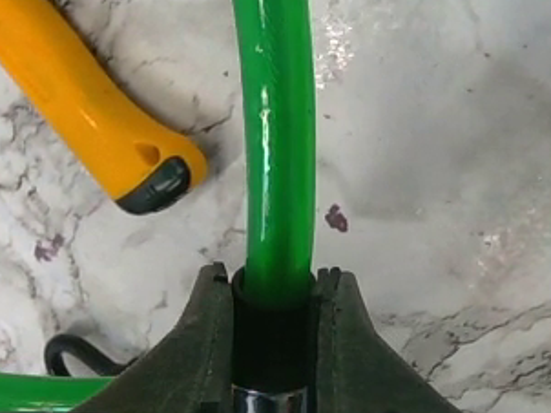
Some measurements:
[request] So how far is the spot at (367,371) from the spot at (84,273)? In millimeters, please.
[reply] Roughly 239 millimeters in a straight line.
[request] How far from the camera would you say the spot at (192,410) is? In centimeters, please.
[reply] 8.1 centimeters or so.
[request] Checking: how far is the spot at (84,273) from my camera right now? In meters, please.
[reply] About 0.311 meters.
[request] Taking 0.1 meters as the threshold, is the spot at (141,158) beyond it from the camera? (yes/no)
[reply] Yes
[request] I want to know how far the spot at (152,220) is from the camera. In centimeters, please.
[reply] That's 27.5 centimeters.
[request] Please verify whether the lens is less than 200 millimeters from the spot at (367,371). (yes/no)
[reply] Yes
